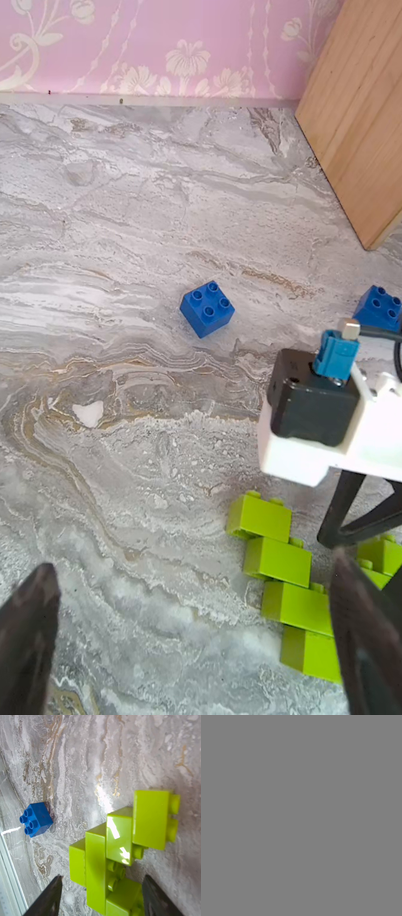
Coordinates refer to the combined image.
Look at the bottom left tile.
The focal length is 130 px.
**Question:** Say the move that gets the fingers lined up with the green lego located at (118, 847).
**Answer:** right 0.5 inches, up 0.9 inches

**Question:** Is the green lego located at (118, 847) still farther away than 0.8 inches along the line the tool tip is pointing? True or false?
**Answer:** false

